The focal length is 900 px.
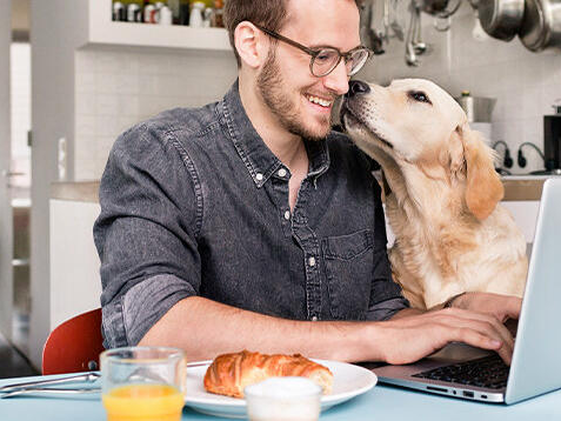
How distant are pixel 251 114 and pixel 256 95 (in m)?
0.04

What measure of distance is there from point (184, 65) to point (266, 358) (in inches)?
132

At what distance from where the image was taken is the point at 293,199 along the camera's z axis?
4.90ft

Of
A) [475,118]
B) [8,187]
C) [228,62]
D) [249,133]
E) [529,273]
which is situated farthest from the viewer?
[8,187]

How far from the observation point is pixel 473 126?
3184 mm

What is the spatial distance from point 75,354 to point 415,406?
2.01 ft

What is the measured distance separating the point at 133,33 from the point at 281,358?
121 inches

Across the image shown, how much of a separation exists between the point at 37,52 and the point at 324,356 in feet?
13.4

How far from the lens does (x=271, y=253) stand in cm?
145

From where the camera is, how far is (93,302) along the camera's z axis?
10.3 feet

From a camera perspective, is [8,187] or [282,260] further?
[8,187]

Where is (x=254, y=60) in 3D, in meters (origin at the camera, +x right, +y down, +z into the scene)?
(-0.04, -0.25, 1.47)

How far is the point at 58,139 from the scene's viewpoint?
4277 millimetres

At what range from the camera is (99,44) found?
3727mm

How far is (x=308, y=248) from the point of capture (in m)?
1.47

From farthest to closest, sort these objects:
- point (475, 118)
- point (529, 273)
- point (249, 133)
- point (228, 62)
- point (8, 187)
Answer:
point (8, 187) → point (228, 62) → point (475, 118) → point (249, 133) → point (529, 273)

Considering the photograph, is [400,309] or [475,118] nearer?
[400,309]

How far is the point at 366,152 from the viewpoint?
162 cm

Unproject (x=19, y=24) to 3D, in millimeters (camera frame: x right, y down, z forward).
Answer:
(-1504, -1074, 5216)

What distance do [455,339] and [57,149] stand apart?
3.50 metres

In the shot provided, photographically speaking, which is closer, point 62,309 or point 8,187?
point 62,309

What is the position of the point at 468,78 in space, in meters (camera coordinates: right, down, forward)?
(0.74, -0.52, 3.52)

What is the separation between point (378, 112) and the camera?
1.54 meters
